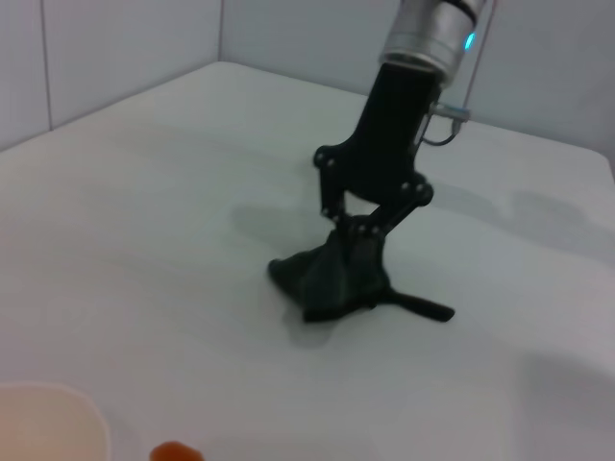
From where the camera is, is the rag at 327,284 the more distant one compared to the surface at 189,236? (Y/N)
N

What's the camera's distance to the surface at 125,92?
72.7 cm

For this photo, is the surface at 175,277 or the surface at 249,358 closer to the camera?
the surface at 249,358

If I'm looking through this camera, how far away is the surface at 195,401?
34.0 cm

